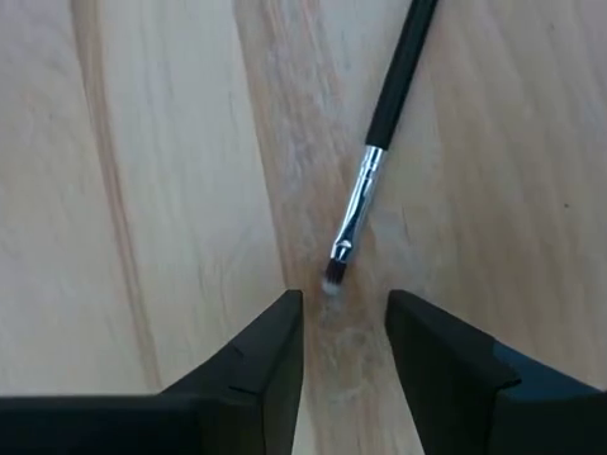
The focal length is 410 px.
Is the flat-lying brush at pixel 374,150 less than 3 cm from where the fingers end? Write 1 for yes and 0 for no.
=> 0
